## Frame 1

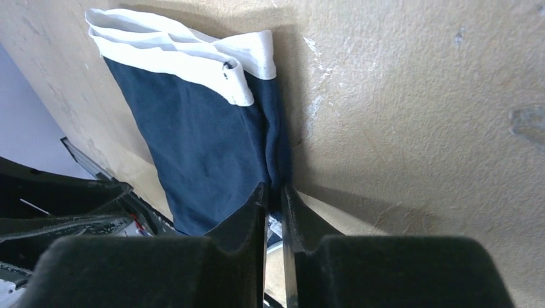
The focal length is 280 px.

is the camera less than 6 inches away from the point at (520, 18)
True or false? true
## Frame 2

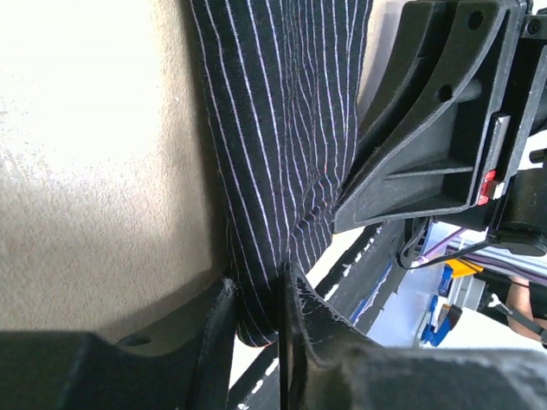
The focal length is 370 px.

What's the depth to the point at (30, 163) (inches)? 3.1 inches
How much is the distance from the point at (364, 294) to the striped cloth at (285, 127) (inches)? 9.3 inches
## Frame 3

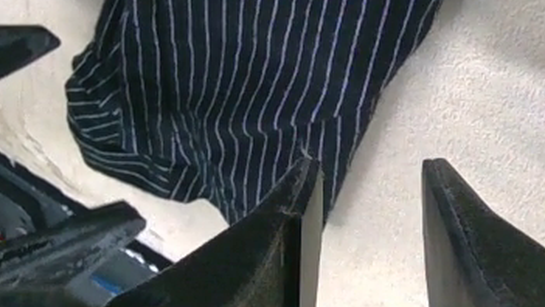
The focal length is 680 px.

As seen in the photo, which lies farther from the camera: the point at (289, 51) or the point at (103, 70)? the point at (103, 70)
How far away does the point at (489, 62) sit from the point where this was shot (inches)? 6.3 inches
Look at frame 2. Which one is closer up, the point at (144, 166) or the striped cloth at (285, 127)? the point at (144, 166)
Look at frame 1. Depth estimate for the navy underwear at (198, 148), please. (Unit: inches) 7.2 inches
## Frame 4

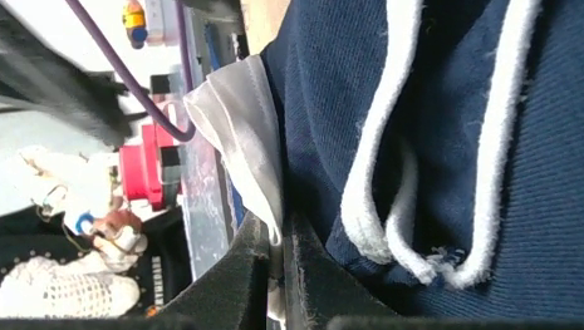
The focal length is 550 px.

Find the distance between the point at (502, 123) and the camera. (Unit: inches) 2.9 inches
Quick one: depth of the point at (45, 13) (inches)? 100.0 inches
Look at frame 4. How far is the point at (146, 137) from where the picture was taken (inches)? 41.0 inches
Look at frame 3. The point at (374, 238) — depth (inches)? 9.5 inches
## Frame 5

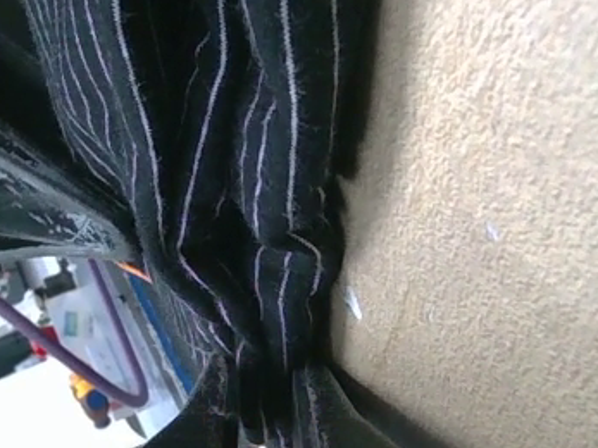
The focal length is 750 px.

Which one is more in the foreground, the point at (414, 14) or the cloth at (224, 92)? the point at (414, 14)
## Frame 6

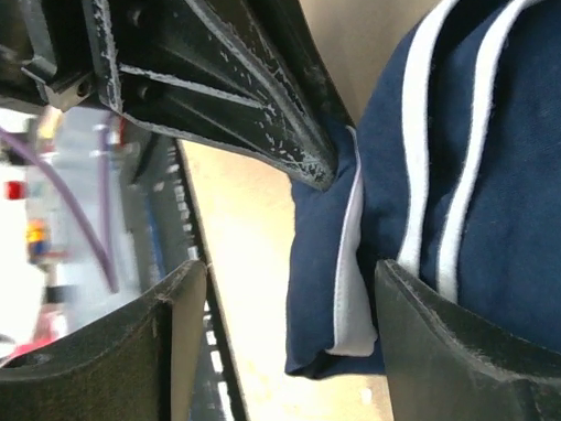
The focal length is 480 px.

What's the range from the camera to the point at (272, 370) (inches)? 9.1 inches
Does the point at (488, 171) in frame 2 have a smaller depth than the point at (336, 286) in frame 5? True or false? false
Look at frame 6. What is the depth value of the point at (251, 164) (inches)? 10.1 inches
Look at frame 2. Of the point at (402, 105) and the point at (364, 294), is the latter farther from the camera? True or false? true
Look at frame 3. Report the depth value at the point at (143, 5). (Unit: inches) 8.2 inches
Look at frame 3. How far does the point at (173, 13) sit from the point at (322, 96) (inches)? 2.1 inches
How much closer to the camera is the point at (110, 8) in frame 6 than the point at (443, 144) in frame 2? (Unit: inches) 2.1 inches
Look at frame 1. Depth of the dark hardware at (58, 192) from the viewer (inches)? 10.3 inches
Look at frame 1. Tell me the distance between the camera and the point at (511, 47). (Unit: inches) 2.6 inches
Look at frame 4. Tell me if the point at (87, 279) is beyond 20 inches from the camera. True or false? true
